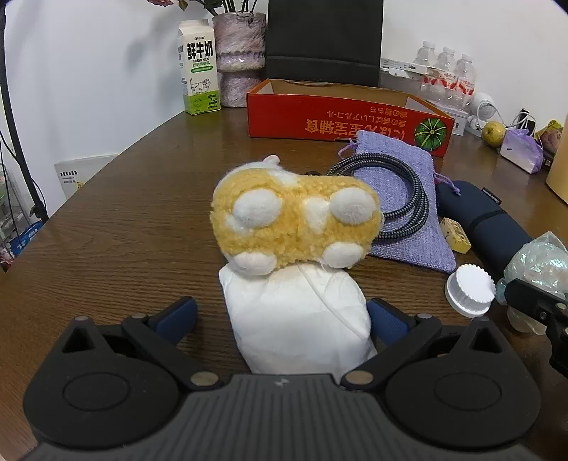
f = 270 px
**I'd like the distance from the camera to the round wooden table located at (117, 227). Report lengths in m.**
0.220 meters

**Less than 0.7 meters from the camera: is that where the red cardboard box located at (341, 117) is? (Y/N)**
Y

**How far away from the viewer does the milk carton located at (198, 67) sit in m?**
0.474 meters

**What depth does the camera see the spot at pixel (121, 150) at in m?**
0.782 meters

**From the viewpoint of this shot, is the lilac drawstring pouch located at (401, 199) under 0.1 meters away? (Y/N)**
N

**Less than 0.07 meters from the camera: is that where the yellow-and-white plush toy located at (295, 220) is? (Y/N)**
N

**What is the Euclidean distance between the white ridged lid located at (470, 289) and the round wooden table located at (117, 227) in m?**
0.300 meters

